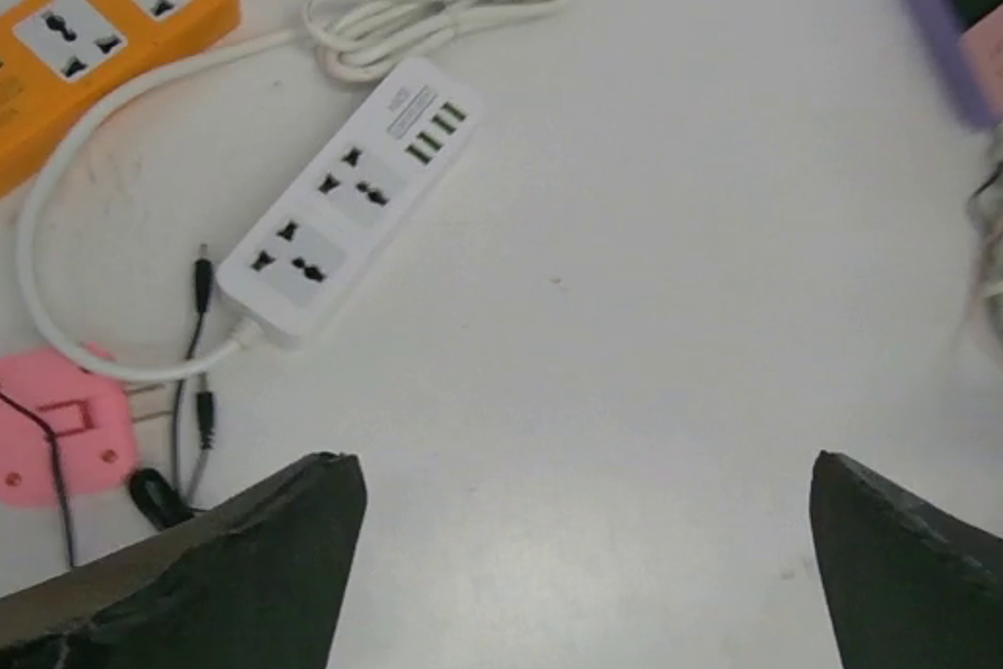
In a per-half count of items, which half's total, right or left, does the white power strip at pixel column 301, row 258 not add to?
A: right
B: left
A
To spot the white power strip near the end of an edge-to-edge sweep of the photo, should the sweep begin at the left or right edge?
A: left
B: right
B
